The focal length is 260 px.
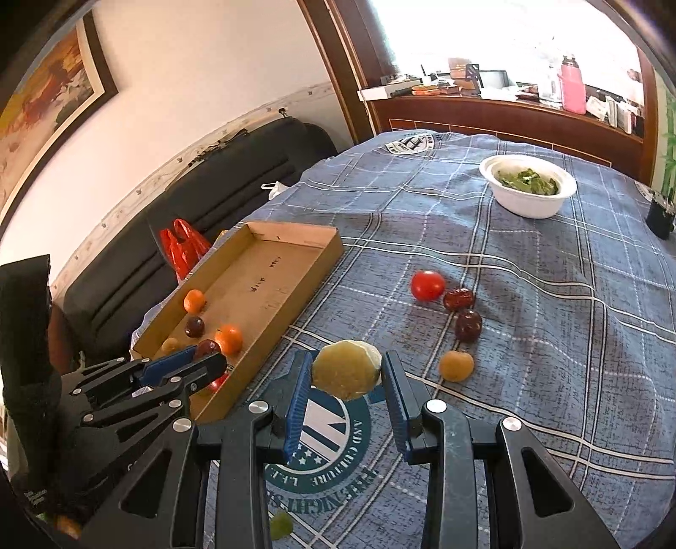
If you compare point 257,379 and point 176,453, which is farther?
point 257,379

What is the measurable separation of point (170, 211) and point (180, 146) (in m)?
0.416

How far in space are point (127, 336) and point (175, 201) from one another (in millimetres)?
768

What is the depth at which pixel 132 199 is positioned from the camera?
3.338ft

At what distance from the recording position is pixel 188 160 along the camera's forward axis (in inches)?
43.97

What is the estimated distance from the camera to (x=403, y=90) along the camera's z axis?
82.4 centimetres

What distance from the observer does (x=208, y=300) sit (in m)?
0.366

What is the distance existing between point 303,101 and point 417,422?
5.737 feet

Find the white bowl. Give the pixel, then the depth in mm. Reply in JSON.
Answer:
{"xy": [528, 203], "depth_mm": 256}

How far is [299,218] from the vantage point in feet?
1.505

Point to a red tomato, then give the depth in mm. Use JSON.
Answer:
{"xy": [428, 285], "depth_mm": 242}

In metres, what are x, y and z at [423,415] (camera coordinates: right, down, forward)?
(0.025, 0.041, 0.074)

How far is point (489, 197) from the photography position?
32.7cm

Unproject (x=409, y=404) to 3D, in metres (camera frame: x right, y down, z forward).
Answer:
(0.022, 0.038, 0.079)

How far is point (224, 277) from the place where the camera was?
15.52 inches

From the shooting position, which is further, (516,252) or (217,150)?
(217,150)

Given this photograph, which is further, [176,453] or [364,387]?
[364,387]

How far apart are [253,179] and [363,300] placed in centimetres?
114.2

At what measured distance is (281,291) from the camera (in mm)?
329
